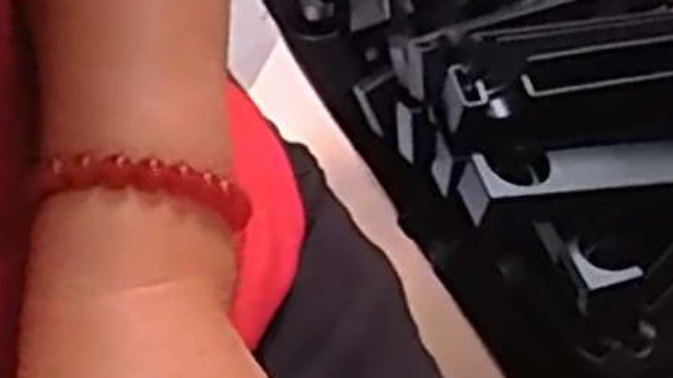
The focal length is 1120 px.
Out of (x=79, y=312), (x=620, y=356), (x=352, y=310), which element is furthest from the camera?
(x=620, y=356)

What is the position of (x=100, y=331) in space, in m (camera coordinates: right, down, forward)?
(-0.054, 0.033, 0.258)

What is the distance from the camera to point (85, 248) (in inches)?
10.34

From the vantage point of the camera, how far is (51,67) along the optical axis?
27.5 cm

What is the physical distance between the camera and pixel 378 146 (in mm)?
663

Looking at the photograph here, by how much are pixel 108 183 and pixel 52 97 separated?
0.025 meters

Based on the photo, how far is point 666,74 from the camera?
0.600 m

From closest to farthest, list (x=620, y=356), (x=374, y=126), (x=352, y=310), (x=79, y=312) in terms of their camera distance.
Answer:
(x=79, y=312)
(x=352, y=310)
(x=620, y=356)
(x=374, y=126)

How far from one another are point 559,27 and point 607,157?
0.083 meters

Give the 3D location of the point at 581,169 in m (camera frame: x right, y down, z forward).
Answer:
(0.126, -0.010, 0.577)

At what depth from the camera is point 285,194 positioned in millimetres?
408

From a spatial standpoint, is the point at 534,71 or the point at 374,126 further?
the point at 374,126

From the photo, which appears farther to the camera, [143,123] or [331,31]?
[331,31]

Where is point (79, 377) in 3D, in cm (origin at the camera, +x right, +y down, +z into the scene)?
(-5.8, 4.3, 25.4)

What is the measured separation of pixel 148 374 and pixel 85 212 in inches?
1.61

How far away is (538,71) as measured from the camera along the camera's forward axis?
57.2 cm

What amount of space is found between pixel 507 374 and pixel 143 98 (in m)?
0.418

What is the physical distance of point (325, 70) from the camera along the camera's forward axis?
0.665 meters

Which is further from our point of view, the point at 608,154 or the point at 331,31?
the point at 331,31

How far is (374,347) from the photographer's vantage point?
15.65 inches

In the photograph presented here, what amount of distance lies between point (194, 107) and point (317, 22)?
1.285ft

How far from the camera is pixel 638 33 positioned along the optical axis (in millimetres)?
615
